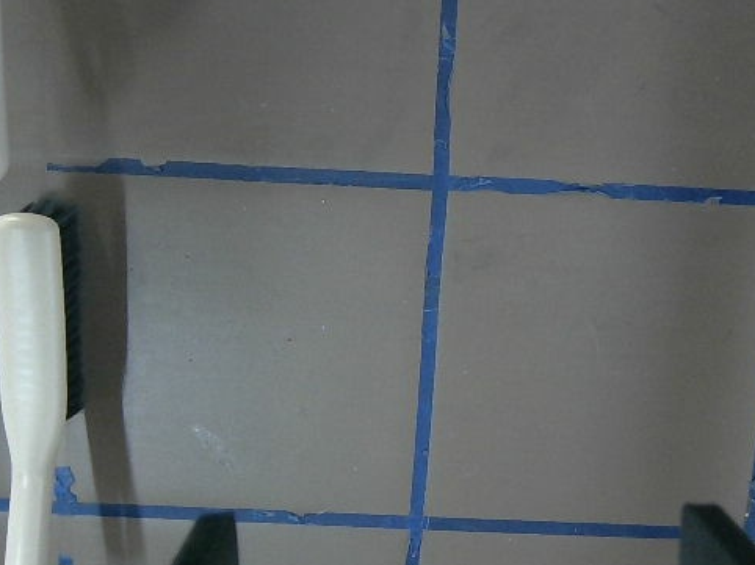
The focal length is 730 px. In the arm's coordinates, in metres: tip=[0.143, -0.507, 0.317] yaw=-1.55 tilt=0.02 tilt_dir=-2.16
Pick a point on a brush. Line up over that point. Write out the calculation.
Brush: at (30, 357)
Where the gripper would land: (410, 291)
Error right in the picture ~ -0.225 m
Error up in the picture ~ -0.026 m
Picture right, in the arm's axes = (cos(yaw), sin(yaw)) = (cos(-1.55), sin(-1.55)) = (0.021, -1.000)
Picture up, in the arm's axes = (-sin(yaw), cos(yaw)) = (1.000, 0.021)
Move = error right * picture right + error up * picture up = -0.225 * (0.021, -1.000) + (-0.026) * (1.000, 0.021) = (-0.031, 0.224) m
New position = tip + move = (0.143, -0.507) + (-0.031, 0.224) = (0.112, -0.283) m
Length of the move = sqrt((-0.031)**2 + 0.224**2) = 0.226 m
Lined up to begin with (within 0.02 m)? 0.226 >= 0.02, so no
